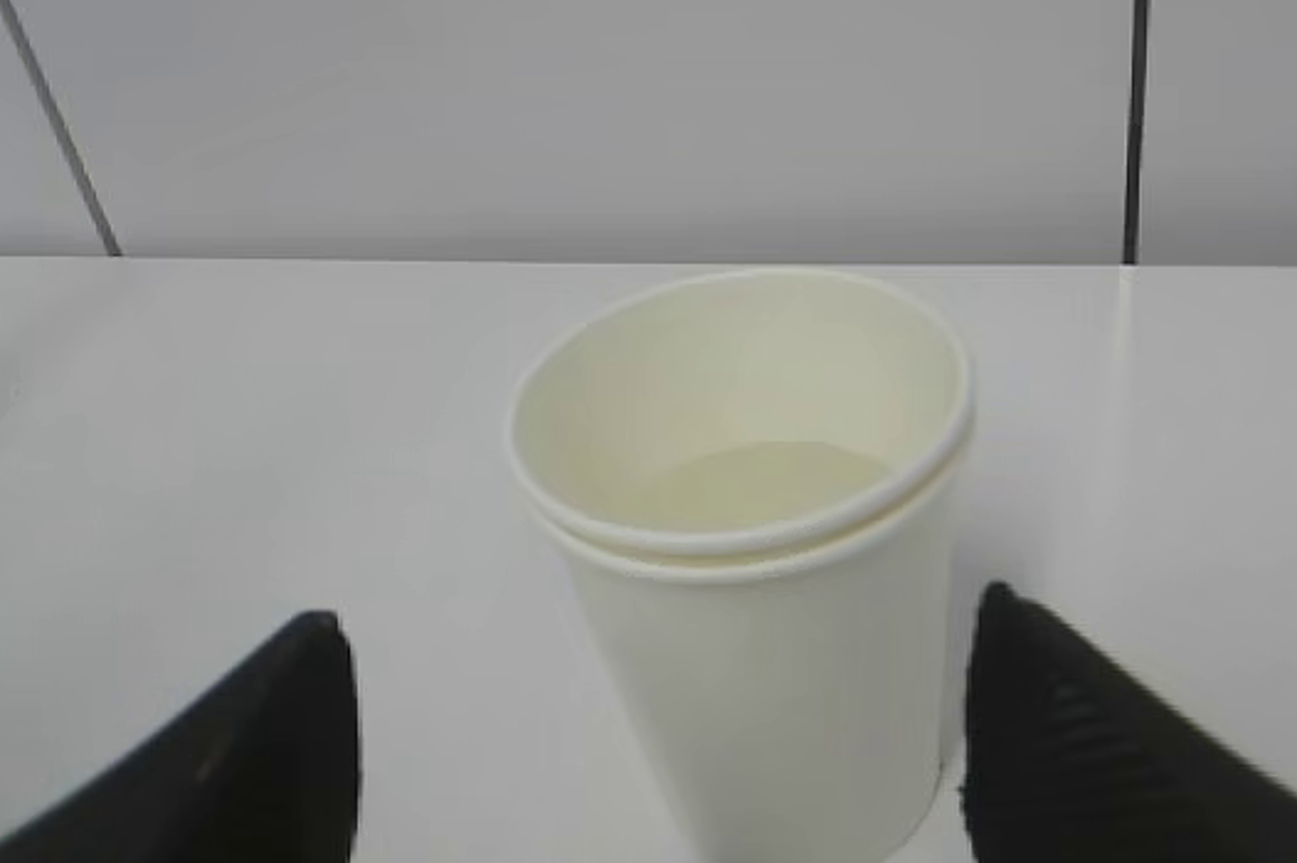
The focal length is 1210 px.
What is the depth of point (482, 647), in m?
0.279
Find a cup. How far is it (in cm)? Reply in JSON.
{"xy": [740, 449], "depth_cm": 22.9}
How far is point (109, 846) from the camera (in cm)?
7.8
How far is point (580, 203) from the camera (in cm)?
43.2
